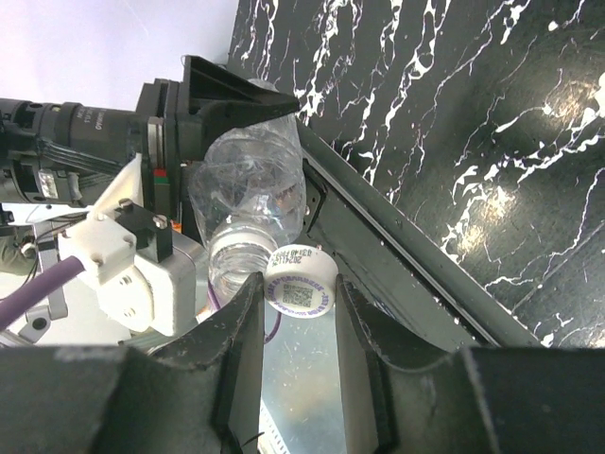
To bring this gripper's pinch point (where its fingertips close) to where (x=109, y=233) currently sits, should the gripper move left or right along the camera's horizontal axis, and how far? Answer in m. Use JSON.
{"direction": "left", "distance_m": 0.067}

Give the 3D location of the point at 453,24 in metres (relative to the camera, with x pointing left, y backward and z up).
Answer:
(-0.129, -0.321, 0.181)

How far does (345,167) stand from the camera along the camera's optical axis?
0.46m

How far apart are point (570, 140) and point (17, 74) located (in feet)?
2.33

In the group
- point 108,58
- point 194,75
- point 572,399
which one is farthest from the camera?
point 108,58

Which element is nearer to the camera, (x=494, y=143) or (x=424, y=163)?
(x=494, y=143)

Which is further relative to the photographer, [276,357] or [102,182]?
[276,357]

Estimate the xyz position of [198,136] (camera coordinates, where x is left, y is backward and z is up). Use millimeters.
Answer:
(50, -173, 44)

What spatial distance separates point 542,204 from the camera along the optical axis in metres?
0.29

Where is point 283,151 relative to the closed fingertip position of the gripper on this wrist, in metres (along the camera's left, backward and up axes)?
(0.012, -0.079, 0.068)

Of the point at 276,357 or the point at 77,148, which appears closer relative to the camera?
the point at 77,148

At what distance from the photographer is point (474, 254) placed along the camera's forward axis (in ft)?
1.10

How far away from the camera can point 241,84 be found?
9.48 inches

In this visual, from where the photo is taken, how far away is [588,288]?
0.27 meters

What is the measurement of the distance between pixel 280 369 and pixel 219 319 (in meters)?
0.59

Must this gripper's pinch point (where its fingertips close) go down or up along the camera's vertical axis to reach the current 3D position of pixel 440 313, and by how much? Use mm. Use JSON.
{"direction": "down", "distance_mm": 64}

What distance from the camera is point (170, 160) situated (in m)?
0.18

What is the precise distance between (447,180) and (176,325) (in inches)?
11.05

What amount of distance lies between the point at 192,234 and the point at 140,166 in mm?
61

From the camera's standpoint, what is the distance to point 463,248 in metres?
0.34

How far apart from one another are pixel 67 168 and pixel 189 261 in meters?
0.10

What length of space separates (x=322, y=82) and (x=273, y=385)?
515 millimetres

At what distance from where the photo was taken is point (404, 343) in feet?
0.25

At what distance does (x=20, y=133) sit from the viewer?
18.0 centimetres

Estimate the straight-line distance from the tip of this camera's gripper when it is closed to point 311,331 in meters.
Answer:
0.42

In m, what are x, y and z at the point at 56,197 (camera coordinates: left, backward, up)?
(0.136, -0.199, 0.018)

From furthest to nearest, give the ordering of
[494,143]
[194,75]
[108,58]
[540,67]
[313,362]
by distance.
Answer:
[108,58] > [313,362] > [494,143] > [540,67] > [194,75]
